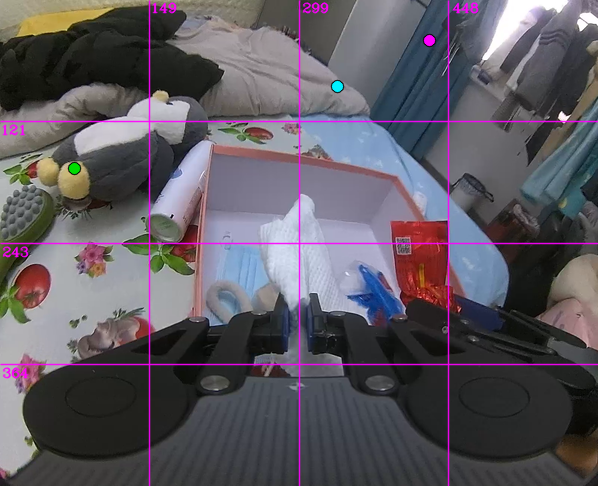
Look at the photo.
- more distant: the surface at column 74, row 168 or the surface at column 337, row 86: the surface at column 337, row 86
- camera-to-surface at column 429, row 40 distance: 66 inches
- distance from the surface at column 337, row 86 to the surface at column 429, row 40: 61 inches
